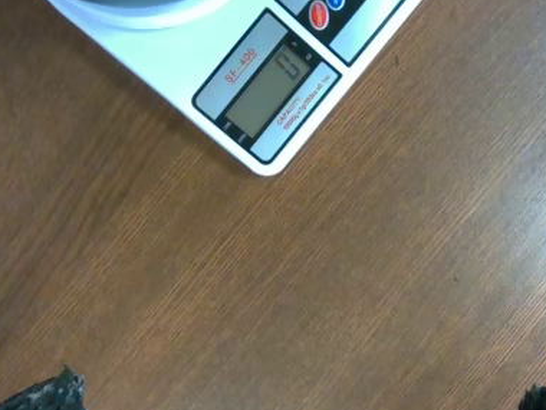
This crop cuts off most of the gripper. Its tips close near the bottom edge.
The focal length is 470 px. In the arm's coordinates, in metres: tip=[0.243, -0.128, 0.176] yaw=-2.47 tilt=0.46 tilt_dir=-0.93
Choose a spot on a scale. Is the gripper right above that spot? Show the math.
Scale: at (255, 52)
Spot straight below the gripper: (302, 298)
Error right in the image: about -0.028 m
Error up in the image: about 0.138 m
Image right, in the arm's axes = (cos(yaw), sin(yaw)) = (cos(-2.47), sin(-2.47)) = (-0.783, -0.622)
Image up, in the arm's axes = (-sin(yaw), cos(yaw)) = (0.622, -0.783)
Move = error right * image right + error up * image up = -0.028 * (-0.783, -0.622) + 0.138 * (0.622, -0.783) = (0.108, -0.091) m
New position = tip + move = (0.243, -0.128) + (0.108, -0.091) = (0.351, -0.219) m
Distance to move = sqrt(0.108^2 + (-0.091)^2) = 0.141 m
Lined up (within 0.02 m)? 0.141 >= 0.02, so no
